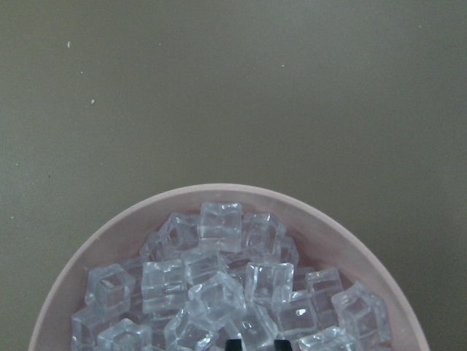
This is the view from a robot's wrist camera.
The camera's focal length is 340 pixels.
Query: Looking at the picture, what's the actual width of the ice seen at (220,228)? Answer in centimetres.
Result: Best guess: 2.5 centimetres.
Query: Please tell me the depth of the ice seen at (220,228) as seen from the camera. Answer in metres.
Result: 0.196 metres.
